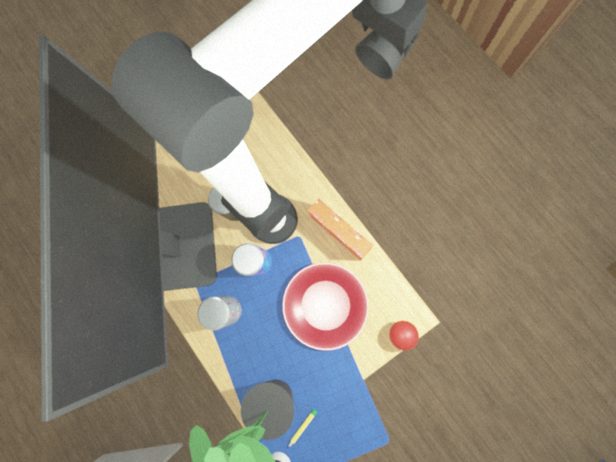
Operator: How much is the distance from the pen at 302,427 to the spot at pixel 45,286? No need to be exact.
Robot: approx. 644 mm
Operator: How far is the monitor at 105,241 from me, looking through this camera? No need to be exact.
Robot: approx. 671 mm
Operator: I need to know which is nearer the camera, the spot at pixel 19,279 or the pen at 302,427.
Robot: the pen at 302,427
Operator: From where this photo was taken, how far away is the cup at 374,59? No need to be exact.
Robot: approx. 764 mm
Operator: How much is the distance from the monitor at 105,241 to the spot at pixel 19,279? No need to be exact.
Robot: approx. 1782 mm
Operator: Quick one: how much further out is the spot at pixel 294,289 than the spot at pixel 59,379? No need to be exact.
Robot: approx. 420 mm
Operator: Between the spot at pixel 280,454 and the spot at pixel 45,286, what's closest to the camera?
Robot: the spot at pixel 45,286
Operator: What depth would a depth sensor at the camera report for the ball at 403,335? No need to be exact.
Robot: approx. 861 mm
